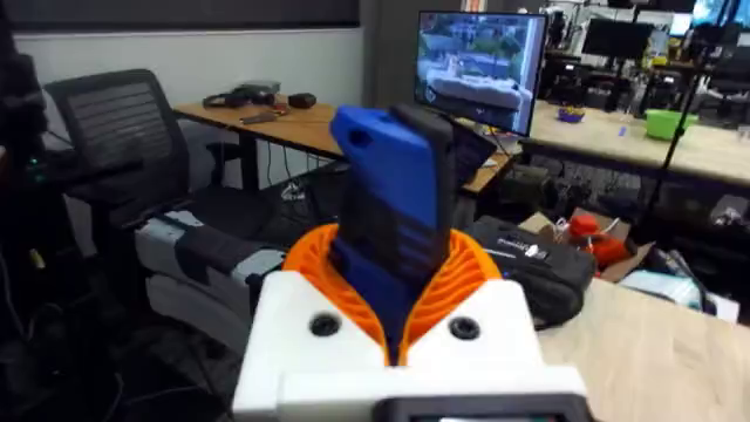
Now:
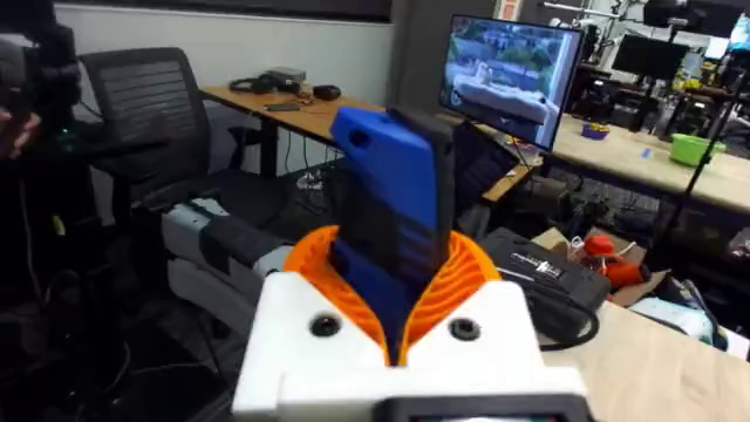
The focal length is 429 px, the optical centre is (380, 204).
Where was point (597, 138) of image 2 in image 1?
[573, 122]
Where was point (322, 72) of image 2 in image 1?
[296, 80]
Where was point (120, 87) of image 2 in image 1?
[89, 113]
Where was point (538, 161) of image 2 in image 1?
[517, 148]
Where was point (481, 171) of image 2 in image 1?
[463, 163]
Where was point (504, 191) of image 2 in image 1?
[486, 181]
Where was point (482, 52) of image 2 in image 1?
[451, 45]
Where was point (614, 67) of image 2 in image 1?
[584, 51]
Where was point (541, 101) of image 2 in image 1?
[514, 88]
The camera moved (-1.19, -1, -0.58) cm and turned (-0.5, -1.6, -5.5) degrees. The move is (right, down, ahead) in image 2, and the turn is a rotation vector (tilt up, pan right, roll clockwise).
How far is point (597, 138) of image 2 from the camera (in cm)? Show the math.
Same point in image 1: (573, 122)
Lens distortion: small
Without the rotation = (573, 122) rotated by (0.5, 1.6, 5.5) degrees = (595, 137)
Shift in x = 595 - 597 = -2 px, too small to triangulate
Depth ≈ 220.2 cm
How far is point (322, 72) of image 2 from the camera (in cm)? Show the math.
Same point in image 1: (296, 80)
Lens distortion: small
Without the rotation = (296, 80) rotated by (0.5, 1.6, 5.5) degrees = (321, 70)
Shift in y = 70 - 72 = -2 px, too small to triangulate
Depth ≈ 269.5 cm
